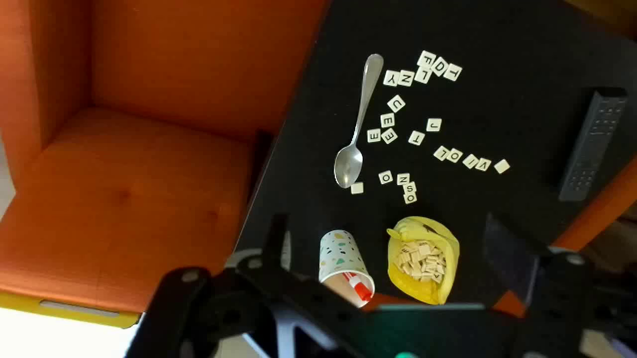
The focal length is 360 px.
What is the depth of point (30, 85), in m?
0.649
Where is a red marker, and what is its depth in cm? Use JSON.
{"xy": [352, 277], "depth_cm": 57.1}
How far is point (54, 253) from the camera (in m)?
0.665
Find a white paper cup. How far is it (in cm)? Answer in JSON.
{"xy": [339, 256], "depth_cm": 56.2}
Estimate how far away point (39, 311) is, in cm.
66.4
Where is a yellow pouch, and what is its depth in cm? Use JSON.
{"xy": [412, 229], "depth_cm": 58.6}
